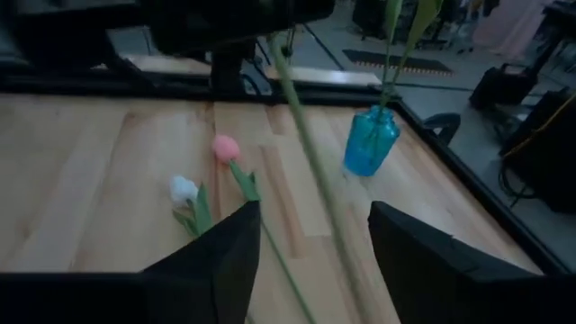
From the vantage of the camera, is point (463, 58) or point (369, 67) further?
point (463, 58)

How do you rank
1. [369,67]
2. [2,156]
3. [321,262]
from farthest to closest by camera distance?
[369,67] → [2,156] → [321,262]

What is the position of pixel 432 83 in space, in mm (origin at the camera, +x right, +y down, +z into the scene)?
(1544, -879, 3168)

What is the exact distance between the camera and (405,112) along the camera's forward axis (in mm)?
609

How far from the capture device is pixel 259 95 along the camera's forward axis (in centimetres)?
54.6

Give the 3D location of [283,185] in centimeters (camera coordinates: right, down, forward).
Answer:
(-0.9, 3.0, 39.9)

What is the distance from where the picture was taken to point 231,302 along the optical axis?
0.071m

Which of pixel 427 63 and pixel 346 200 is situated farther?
pixel 427 63

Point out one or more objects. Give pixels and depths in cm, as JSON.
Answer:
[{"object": "pink tulip", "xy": [226, 146], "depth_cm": 40.6}, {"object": "white tulip", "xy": [184, 190], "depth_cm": 34.2}, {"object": "thin stem", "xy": [310, 171], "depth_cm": 43.2}]

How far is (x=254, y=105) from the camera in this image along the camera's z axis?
1.796 ft

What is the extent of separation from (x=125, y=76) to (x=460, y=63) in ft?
14.835

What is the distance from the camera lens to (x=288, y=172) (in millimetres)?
421

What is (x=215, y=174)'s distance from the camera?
0.393 meters

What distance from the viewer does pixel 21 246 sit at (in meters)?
0.273

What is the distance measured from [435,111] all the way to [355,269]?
8.835 ft

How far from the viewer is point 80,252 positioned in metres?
0.278

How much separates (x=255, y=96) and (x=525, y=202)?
2.114m

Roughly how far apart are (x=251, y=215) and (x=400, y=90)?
3075 millimetres
